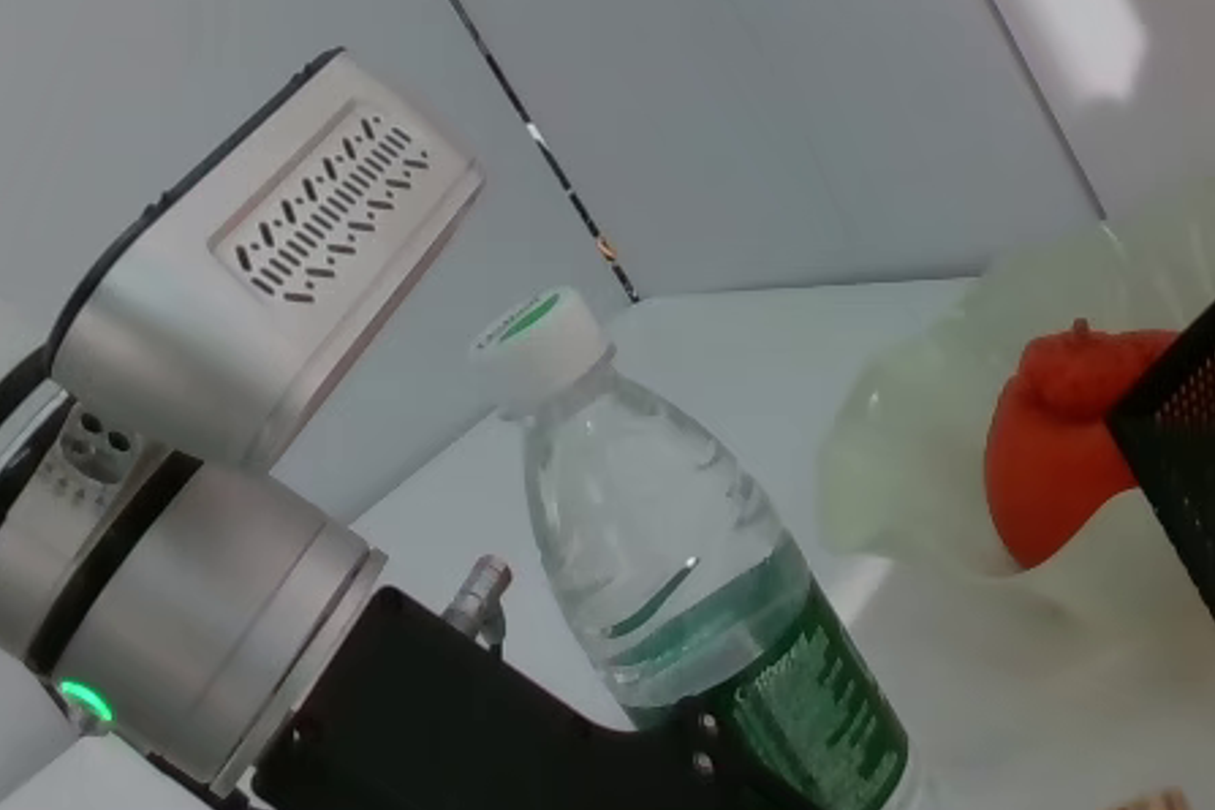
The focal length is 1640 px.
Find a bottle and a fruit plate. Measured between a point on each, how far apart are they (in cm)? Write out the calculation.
Bottle: pixel (686, 591), depth ~ 39.4 cm
Fruit plate: pixel (903, 455), depth ~ 56.1 cm
Offset in the image plane ~ 7.9 cm
Depth offset = 56.1 - 39.4 = 16.7 cm
Total distance = sqrt(offset in the image plane**2 + depth offset**2) = sqrt(7.9**2 + 16.7**2) = 18.5 cm
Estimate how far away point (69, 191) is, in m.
0.885
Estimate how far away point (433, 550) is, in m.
0.823
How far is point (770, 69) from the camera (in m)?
0.802
